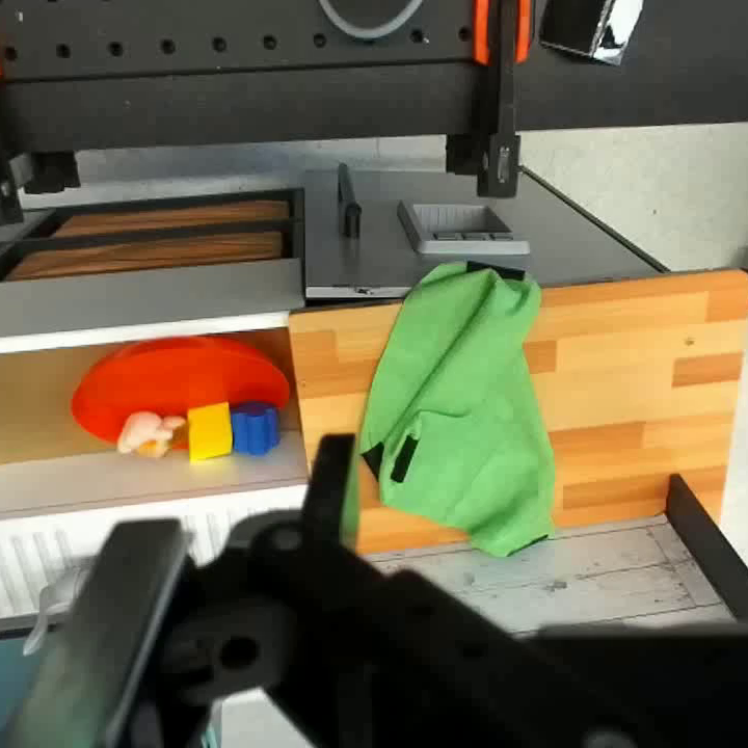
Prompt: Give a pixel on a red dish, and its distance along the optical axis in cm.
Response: x=158, y=374, 66.1 cm

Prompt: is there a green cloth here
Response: Yes.

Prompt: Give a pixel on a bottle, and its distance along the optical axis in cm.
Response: Can't see any bottle.

